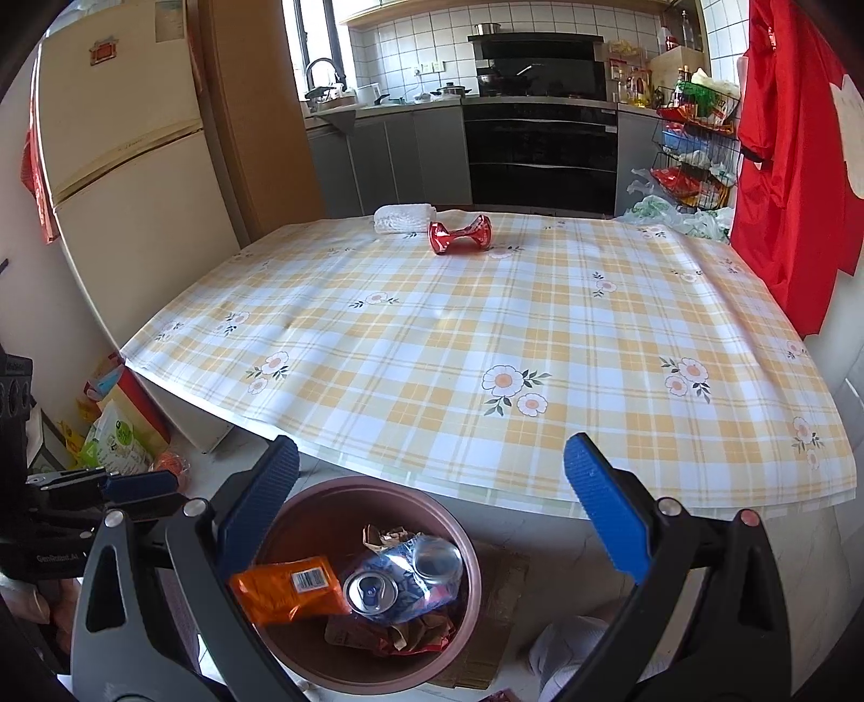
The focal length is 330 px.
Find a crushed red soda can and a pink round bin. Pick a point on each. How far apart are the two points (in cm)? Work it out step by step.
Crushed red soda can: at (478, 230), depth ≈ 48.0 cm
Pink round bin: at (325, 518), depth ≈ 37.0 cm
Gap in the image plane ≈ 44.7 cm
Depth gap = 48.0 - 37.0 = 11.0 cm
Straight-line distance = √(gap in the image plane² + depth gap²) = √(44.7² + 11.0²) = 46.0 cm
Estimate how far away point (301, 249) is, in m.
0.659
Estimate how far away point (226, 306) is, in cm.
51.2
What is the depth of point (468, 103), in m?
1.542
